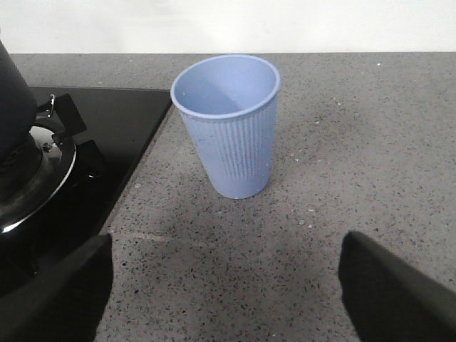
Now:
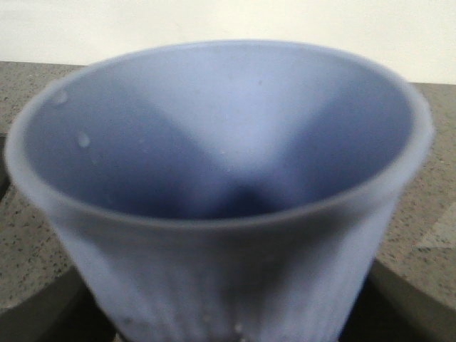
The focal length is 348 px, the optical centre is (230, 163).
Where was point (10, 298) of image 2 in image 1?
[166, 164]
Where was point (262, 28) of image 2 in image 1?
[321, 17]
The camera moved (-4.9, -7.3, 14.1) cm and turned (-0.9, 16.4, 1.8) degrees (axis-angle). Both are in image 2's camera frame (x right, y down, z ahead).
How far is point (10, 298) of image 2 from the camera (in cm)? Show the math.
Same point in image 1: (166, 164)
Lens distortion: small
Corrected for the turn = (166, 164) rotated by (0.9, -16.4, -1.8) degrees = (54, 162)
Disparity in y = 162 − 298 = -136 px
Pixels from centre = 162 − 163 = -1 px
Depth = (focal length × move down − pixels from centre × move ahead) ÷ disparity = (348 × (-7.3) − (-1) × 14.1) ÷ (-136) = (-2540.4 − (-14.1)) ÷ (-136) = -2526.3 ÷ (-136) = 18.6 cm
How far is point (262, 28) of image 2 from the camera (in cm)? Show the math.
Same point in image 1: (321, 17)
Lens distortion: small
Corrected for the turn = (321, 17) rotated by (0.9, -16.4, -1.8) degrees = (215, 14)
Disparity in x = 215 − 262 = -47 px
Pixels from centre = 215 − 230 = -15 px
Depth = (focal length × move right − pixels from centre × move ahead) ÷ disparity = (348 × (-4.9) − (-15) × 14.1) ÷ (-47) = (-1705.2 − (-211.5)) ÷ (-47) = -1493.7 ÷ (-47) = 31.8 cm
